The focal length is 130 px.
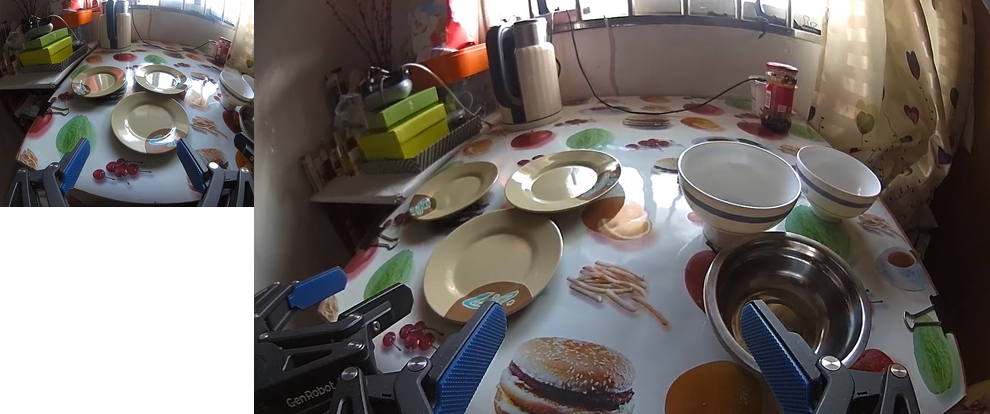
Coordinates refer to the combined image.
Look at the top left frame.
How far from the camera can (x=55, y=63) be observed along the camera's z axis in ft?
1.314

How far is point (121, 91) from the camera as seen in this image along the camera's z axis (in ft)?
1.022

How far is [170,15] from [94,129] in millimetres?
722

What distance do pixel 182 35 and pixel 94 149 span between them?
30.00 inches

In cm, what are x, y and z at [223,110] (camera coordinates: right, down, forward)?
(24.6, 1.7, 25.1)

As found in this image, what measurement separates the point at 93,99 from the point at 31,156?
195 mm

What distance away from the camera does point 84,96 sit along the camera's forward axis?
274mm

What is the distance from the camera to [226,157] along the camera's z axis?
0.163 m

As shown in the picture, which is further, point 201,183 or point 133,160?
point 133,160

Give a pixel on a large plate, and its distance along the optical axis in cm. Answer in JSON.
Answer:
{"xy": [150, 122], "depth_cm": 23.5}

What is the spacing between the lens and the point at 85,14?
19.60 inches

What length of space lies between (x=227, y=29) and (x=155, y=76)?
28.26 inches

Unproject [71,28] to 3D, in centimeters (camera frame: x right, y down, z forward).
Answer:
(-28.2, -37.5, 49.7)

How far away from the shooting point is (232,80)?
0.249 m

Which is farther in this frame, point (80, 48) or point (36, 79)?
point (80, 48)

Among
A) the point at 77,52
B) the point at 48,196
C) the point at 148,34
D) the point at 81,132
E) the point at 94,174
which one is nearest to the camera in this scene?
the point at 48,196

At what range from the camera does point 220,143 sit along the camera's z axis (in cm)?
18.7

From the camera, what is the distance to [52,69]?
42.3 centimetres
